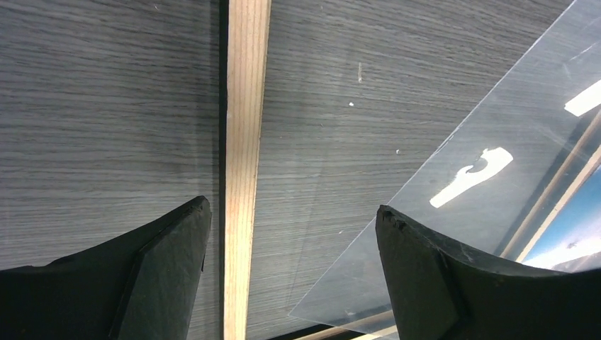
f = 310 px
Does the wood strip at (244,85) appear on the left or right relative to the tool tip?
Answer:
Hmm, left.
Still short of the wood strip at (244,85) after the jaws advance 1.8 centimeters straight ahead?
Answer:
yes
